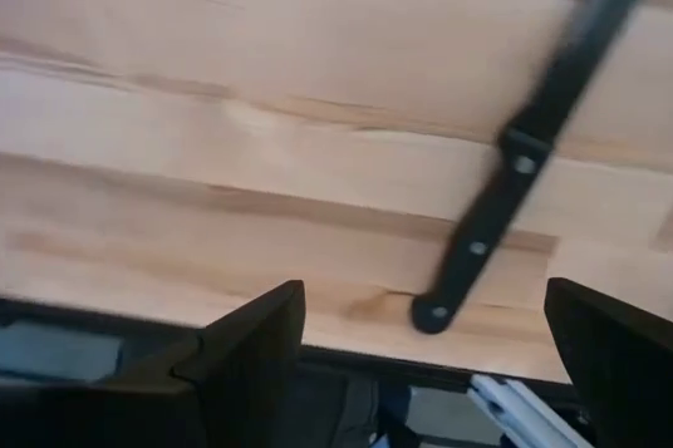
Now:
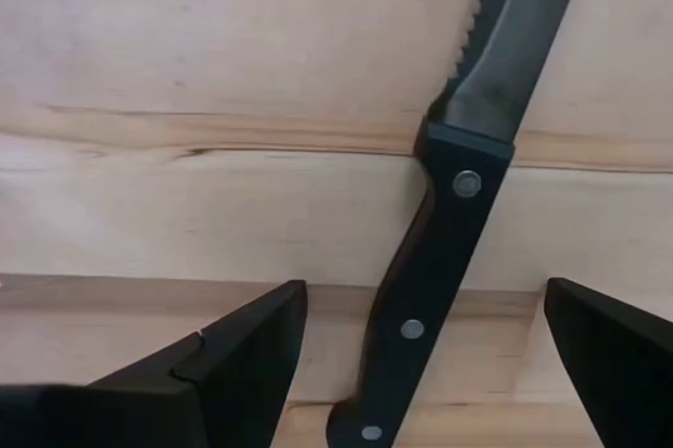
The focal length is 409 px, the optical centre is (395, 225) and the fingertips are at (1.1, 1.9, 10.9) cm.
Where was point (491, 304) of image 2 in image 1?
[530, 238]
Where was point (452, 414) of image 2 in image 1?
[492, 311]
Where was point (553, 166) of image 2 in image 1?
[580, 158]
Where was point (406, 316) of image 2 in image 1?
[473, 240]
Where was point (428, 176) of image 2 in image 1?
[502, 158]
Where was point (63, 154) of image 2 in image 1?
[288, 122]
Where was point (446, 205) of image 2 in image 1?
[508, 176]
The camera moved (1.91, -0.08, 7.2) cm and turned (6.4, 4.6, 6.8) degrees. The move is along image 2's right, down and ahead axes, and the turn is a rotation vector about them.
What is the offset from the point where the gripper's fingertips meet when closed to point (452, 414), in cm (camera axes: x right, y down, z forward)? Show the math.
Same point in image 1: (492, 311)
Lens distortion: small
Corrected for the turn = (492, 311) rotated by (-6.4, -4.6, -6.8) degrees = (472, 348)
Disparity in y = 348 - 414 = -66 px
Pixels from centre = 348 - 225 = 123 px
Depth = (focal length * move down - pixels from centre * move ahead) / disparity = (409 * (-0.08) - 123 * 7.2) / (-66) = (-32.72 - 885.6) / (-66) = -918.32 / (-66) = 13.9 cm
Right of the camera = (x - centre x) * depth / focal length = (452 - 395) * 13.9 / 409 = 1.9 cm
Down from the camera = (y - centre y) * depth / focal length = (414 - 225) * 13.9 / 409 = 6.4 cm
Offset = (right, down, depth) - fingertips = (1.9, 6.4, 13.9) - (1.1, 1.9, 10.9) = (0.8, 4.5, 3.0) cm
Would closing now pinch that exact spot? no
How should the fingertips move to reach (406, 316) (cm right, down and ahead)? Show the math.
Same point in image 1: (473, 240)
Lens distortion: small
Corrected for the turn = (473, 240) rotated by (-6.4, -4.6, -6.8) degrees = (444, 278)
Disparity in x = 444 - 406 = 38 px
Pixels from centre = 444 - 395 = 49 px
Depth = (focal length * move right - pixels from centre * move ahead) / disparity = (409 * 1.91 - 49 * 7.2) / 38 = (781.19 - 352.8) / 38 = 428.39 / 38 = 11.3 cm
Right of the camera = (x - centre x) * depth / focal length = (406 - 395) * 11.3 / 409 = 0.3 cm
Down from the camera = (y - centre y) * depth / focal length = (316 - 225) * 11.3 / 409 = 2.5 cm
Offset = (right, down, depth) - fingertips = (0.3, 2.5, 11.3) - (1.1, 1.9, 10.9) = (-0.8, 0.6, 0.4) cm
Would closing now pinch that exact spot? yes
